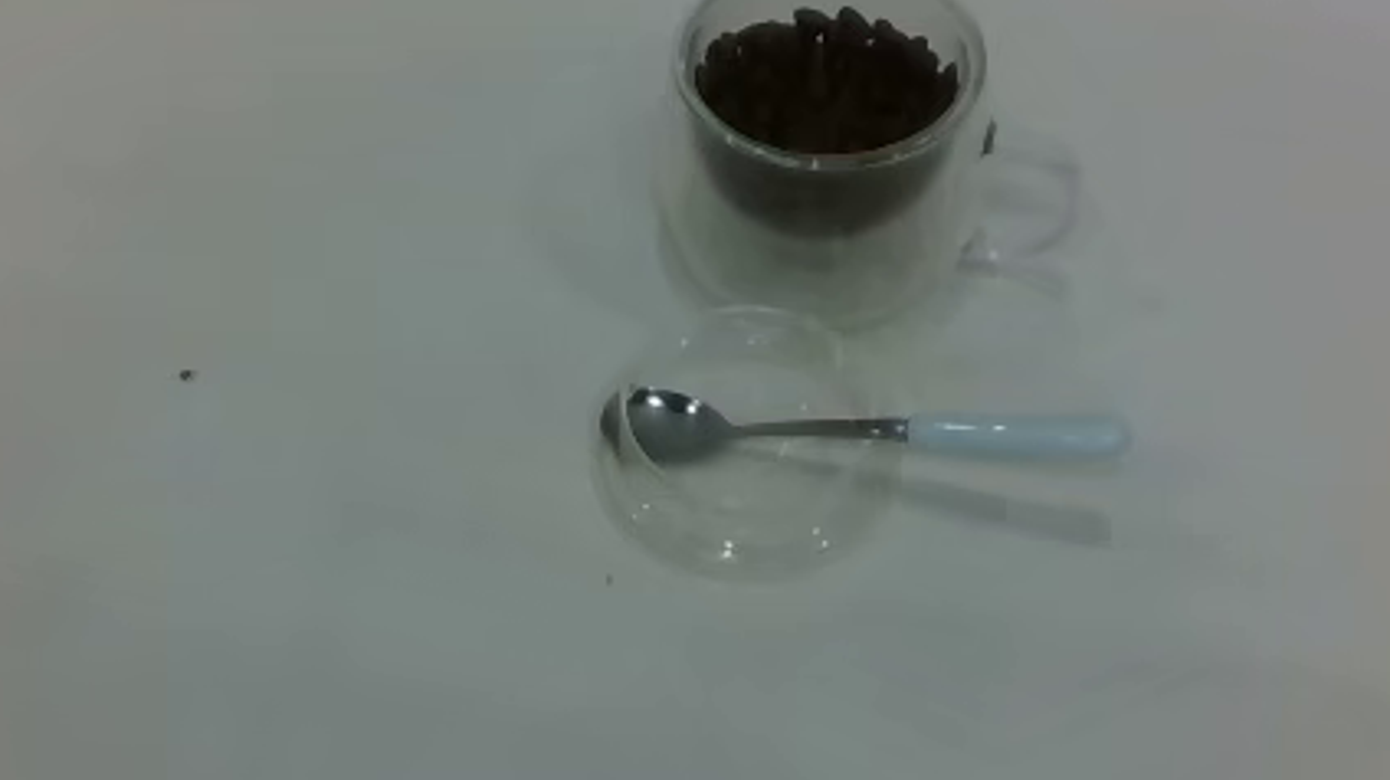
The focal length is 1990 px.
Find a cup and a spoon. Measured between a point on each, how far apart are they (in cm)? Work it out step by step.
Cup: at (853, 234), depth ≈ 58.0 cm
Spoon: at (676, 430), depth ≈ 57.1 cm
Gap across the image ≈ 7.8 cm
Depth gap = 58.0 - 57.1 = 0.9 cm
Total distance = √(gap across the image² + depth gap²) = √(7.8² + 0.9²) = 7.9 cm
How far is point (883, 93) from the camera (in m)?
0.572
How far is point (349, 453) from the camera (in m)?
0.569
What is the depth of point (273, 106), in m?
0.636
